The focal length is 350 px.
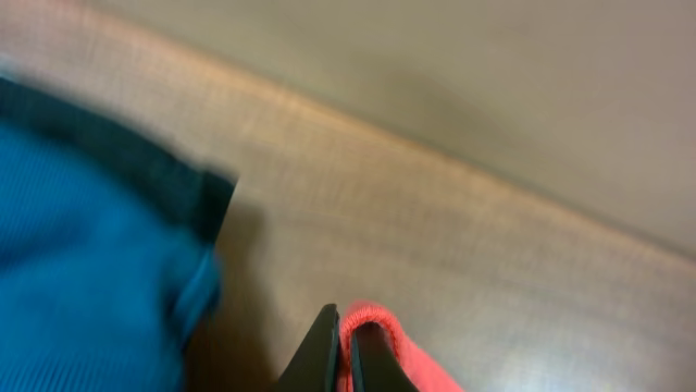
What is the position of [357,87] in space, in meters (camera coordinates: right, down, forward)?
(0.006, -0.078, 0.253)

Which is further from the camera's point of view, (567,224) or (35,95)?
(567,224)

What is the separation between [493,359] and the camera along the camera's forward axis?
0.245m

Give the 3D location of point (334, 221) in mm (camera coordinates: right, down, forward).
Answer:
(-10, 17, 245)

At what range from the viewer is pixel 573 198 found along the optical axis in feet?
1.029

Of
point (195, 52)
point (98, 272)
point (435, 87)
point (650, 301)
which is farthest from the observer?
point (650, 301)

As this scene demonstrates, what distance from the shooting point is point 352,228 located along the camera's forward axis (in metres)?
0.248

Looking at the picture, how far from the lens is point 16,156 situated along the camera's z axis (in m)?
0.105

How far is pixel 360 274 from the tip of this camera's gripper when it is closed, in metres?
0.143

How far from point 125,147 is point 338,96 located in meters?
0.160

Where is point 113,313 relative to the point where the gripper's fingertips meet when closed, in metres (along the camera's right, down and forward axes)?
(-0.065, -0.001, 0.003)

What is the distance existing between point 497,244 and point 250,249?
19.2 cm

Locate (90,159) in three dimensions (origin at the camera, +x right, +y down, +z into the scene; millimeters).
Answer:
(-90, -13, 122)

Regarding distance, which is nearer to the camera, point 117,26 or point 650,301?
point 117,26

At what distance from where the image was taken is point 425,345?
0.233 metres

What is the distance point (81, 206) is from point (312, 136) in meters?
0.173

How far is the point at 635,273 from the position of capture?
32.2 cm

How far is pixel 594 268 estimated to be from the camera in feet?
1.009

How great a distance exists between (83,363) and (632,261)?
1.340 feet

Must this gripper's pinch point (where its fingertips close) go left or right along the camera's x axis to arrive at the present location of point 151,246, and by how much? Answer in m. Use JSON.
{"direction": "left", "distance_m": 0.063}

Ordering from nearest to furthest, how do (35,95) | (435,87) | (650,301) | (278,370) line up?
1. (35,95)
2. (278,370)
3. (435,87)
4. (650,301)

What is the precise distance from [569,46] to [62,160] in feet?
0.767

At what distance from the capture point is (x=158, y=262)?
0.370 feet

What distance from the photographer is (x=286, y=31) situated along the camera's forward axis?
22.2cm

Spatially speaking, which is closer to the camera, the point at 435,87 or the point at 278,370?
the point at 278,370

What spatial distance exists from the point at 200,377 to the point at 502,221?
9.67 inches

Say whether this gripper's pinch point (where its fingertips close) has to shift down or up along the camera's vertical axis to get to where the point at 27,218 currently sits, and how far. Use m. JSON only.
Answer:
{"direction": "up", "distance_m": 0.028}
